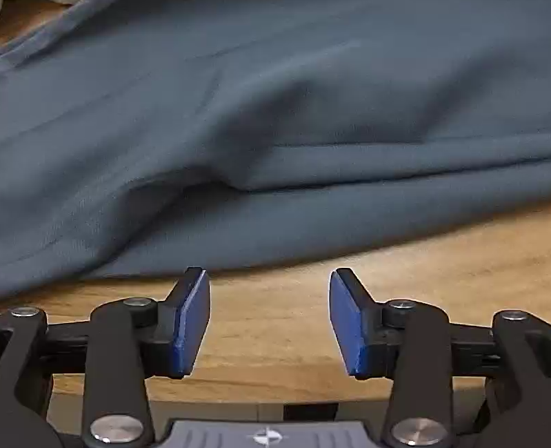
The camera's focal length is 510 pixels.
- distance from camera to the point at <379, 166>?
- 24.0 centimeters
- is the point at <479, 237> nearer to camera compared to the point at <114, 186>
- yes
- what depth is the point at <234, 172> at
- 25.8 centimeters
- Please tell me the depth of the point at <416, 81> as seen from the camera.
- 24.5 centimeters
